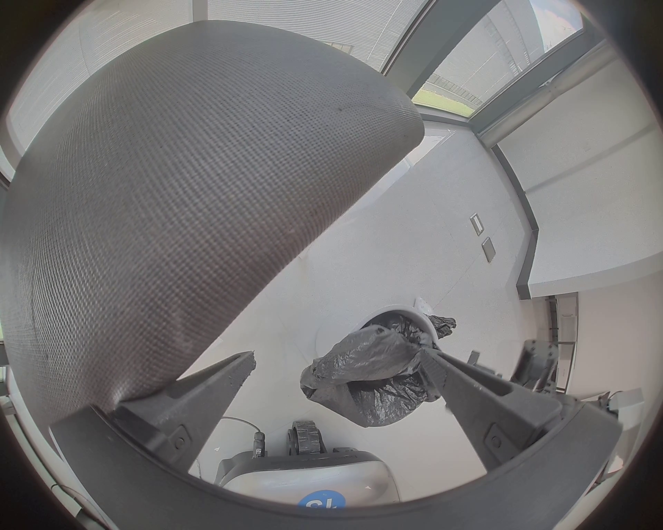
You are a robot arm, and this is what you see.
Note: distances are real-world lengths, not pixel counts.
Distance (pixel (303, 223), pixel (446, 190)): 40.6 inches
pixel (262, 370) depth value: 16.5 inches
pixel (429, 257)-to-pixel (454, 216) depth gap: 4.7 inches
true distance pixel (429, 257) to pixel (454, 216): 13.5 inches
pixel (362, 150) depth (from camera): 3.2 inches
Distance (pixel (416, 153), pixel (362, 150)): 38.7 inches
